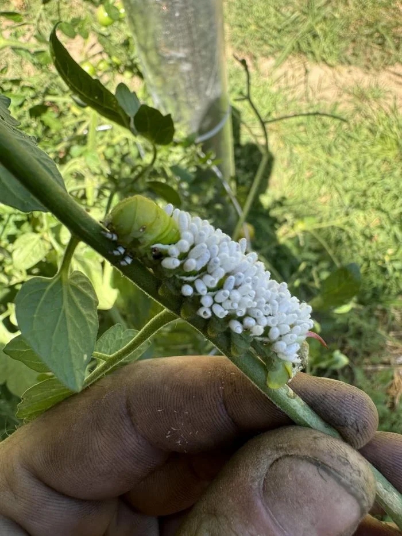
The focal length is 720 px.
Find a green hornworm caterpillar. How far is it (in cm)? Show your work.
Position in the image: (212, 276)
Edge pixels: (115, 207), (301, 342)
Span in pixels = √((301 - 115)² + (342 - 207)²) = 230 px
Actual span ≈ 5.0 cm
Distance = focal length × actual span / span in pixels = 720 × 5.0 / 230 = 15.7 cm
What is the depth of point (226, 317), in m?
0.160
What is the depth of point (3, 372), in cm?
21.9
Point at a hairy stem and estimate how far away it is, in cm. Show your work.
Position in the image: (131, 346)
Edge pixels: (84, 386), (171, 312)
Span in pixels = √((171 - 84)² + (386 - 312)²) = 114 px
Actual span ≈ 2.6 cm
Distance = focal length × actual span / span in pixels = 720 × 2.6 / 114 = 16.4 cm
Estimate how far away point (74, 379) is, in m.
0.135
